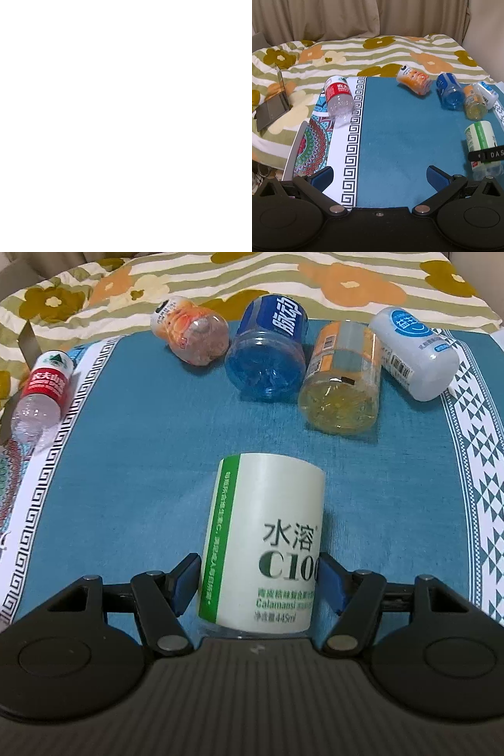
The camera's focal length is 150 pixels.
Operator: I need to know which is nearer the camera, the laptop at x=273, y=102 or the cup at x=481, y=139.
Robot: cup
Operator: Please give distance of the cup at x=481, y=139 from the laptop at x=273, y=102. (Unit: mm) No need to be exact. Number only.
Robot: 943
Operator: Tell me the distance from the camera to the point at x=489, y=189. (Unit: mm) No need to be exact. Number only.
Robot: 72
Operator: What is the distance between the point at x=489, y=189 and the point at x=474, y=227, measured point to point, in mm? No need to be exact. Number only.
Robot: 52
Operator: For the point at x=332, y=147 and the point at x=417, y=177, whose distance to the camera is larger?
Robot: point at x=332, y=147
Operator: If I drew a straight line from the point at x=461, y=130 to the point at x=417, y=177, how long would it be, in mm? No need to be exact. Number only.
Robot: 162
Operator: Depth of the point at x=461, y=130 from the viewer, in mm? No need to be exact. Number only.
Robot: 304
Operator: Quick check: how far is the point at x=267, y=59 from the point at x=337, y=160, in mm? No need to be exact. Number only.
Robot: 1182
